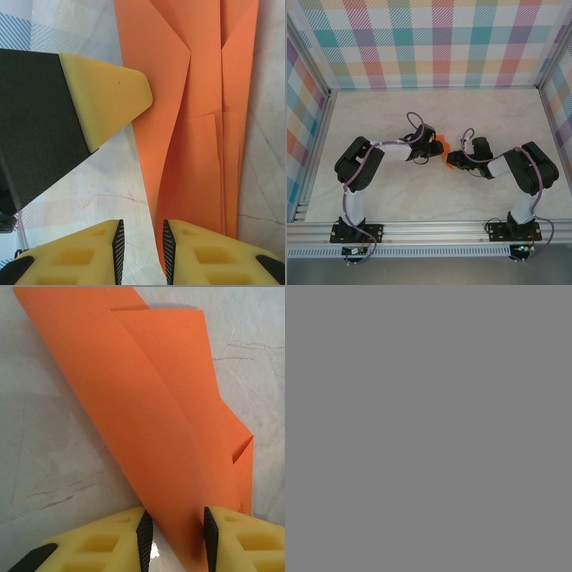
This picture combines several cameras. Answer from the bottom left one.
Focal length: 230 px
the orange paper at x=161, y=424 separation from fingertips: 4.0 cm.
